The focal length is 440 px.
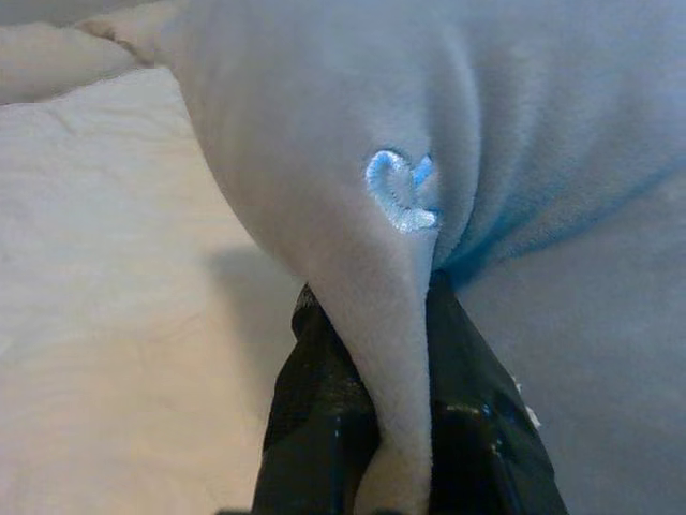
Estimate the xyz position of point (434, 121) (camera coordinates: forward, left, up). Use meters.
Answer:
(0.077, -0.016, 0.025)

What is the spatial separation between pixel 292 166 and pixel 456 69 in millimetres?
37

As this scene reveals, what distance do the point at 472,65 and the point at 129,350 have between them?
323 mm

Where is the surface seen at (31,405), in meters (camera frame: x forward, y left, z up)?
(0.294, 0.213, -0.098)

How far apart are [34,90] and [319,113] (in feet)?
3.285

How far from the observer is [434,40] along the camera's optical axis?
8.5cm

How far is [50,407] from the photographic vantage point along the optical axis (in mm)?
291

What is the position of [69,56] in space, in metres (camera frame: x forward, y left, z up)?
(0.854, 0.547, 0.404)

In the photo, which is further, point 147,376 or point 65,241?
point 65,241

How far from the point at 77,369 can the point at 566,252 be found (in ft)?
1.105

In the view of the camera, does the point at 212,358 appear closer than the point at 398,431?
No

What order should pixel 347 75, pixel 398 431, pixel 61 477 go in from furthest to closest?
1. pixel 61 477
2. pixel 347 75
3. pixel 398 431

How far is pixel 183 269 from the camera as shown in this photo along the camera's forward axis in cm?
39.7

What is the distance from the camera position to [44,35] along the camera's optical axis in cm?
87.4

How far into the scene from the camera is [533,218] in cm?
9.1

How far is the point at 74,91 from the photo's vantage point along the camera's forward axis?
85.3 centimetres

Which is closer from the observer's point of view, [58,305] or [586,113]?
[586,113]

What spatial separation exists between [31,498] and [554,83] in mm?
318

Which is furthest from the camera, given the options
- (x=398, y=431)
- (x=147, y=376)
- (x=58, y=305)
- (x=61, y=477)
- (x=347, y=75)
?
(x=58, y=305)

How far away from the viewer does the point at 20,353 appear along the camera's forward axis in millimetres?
332

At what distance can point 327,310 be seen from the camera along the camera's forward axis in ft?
0.211

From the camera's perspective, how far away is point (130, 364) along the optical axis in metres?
0.314
